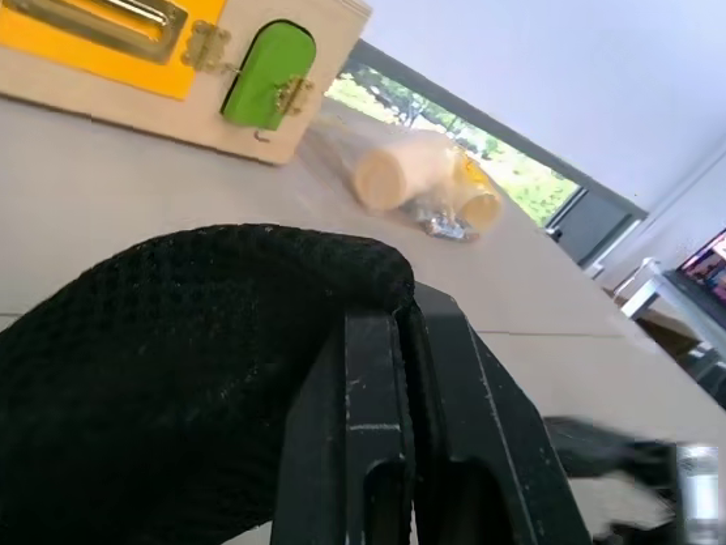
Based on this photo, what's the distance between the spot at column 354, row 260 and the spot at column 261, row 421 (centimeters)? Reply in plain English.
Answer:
The 3D distance between the spot at column 354, row 260 and the spot at column 261, row 421 comes to 3.6 centimeters.
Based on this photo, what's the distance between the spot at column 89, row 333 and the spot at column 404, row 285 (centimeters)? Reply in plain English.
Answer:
The 3D distance between the spot at column 89, row 333 and the spot at column 404, row 285 comes to 6.7 centimeters.
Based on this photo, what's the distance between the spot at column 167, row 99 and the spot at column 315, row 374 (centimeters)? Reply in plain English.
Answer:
The 3D distance between the spot at column 167, row 99 and the spot at column 315, row 374 comes to 27.1 centimeters.
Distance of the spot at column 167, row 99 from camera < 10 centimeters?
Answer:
Nope
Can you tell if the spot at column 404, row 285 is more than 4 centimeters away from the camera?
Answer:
Yep
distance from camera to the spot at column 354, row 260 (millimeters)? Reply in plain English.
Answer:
The distance from the camera to the spot at column 354, row 260 is 87 millimeters.
